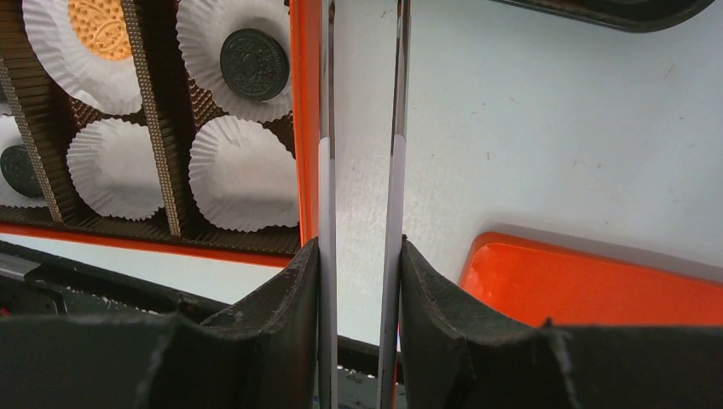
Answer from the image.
camera to the spot at pixel (701, 160) distance pls
around 24.3cm
Who's closer to the camera, the spot at pixel (112, 266) or the spot at pixel (419, 207)?
the spot at pixel (419, 207)
how far between the spot at pixel (26, 106) and the spot at pixel (112, 266)
around 17.3cm
Depth of the spot at pixel (487, 18) from the viewer?
around 22.7cm
